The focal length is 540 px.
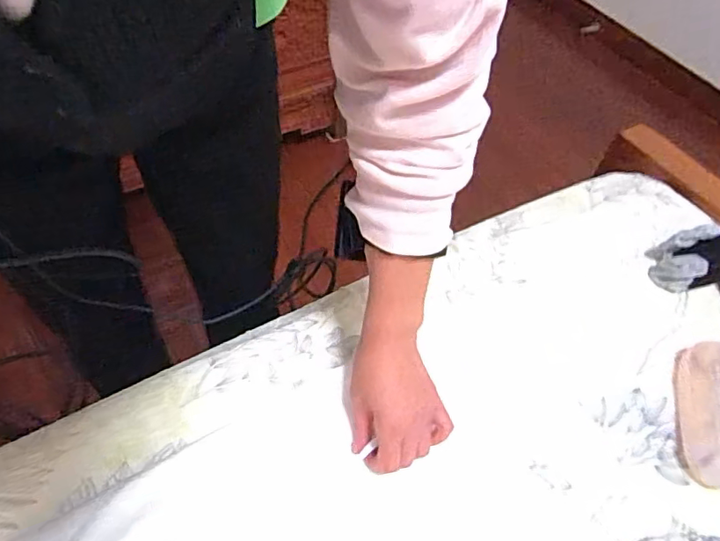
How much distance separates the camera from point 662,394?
0.580m

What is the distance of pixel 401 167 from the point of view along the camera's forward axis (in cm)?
38.1

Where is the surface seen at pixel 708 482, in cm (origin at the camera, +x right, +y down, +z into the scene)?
(34.7, 21.2, 52.7)

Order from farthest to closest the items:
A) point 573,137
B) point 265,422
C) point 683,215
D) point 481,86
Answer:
1. point 573,137
2. point 683,215
3. point 265,422
4. point 481,86

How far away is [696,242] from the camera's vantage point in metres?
0.660

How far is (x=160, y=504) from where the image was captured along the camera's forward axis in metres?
0.449

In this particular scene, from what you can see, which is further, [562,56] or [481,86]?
[562,56]

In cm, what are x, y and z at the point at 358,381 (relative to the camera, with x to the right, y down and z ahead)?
(-0.2, 10.2, 48.4)

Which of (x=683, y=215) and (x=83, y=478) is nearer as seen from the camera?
(x=83, y=478)

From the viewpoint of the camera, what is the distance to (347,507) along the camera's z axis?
48.7cm

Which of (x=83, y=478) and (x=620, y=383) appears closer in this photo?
(x=83, y=478)

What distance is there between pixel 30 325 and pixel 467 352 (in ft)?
1.623

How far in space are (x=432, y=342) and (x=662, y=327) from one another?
0.916ft

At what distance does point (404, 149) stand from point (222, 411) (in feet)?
1.004

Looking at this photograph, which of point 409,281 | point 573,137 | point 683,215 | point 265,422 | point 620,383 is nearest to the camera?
point 409,281

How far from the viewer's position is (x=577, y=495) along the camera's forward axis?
1.643 feet

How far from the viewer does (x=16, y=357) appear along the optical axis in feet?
1.910

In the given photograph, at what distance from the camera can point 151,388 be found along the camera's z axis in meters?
0.528

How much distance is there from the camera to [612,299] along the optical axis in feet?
2.221

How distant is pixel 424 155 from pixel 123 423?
37.2 centimetres

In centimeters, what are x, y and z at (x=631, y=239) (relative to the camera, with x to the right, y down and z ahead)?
(36.4, -3.9, 72.8)

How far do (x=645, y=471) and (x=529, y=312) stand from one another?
0.200 meters

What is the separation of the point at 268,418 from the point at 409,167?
0.927 feet
